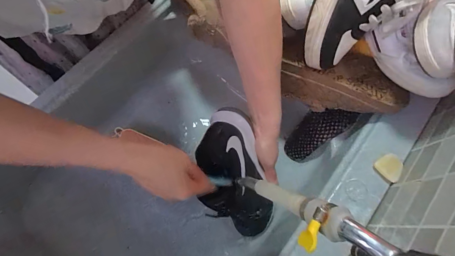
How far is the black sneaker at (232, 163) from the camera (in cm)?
47.8
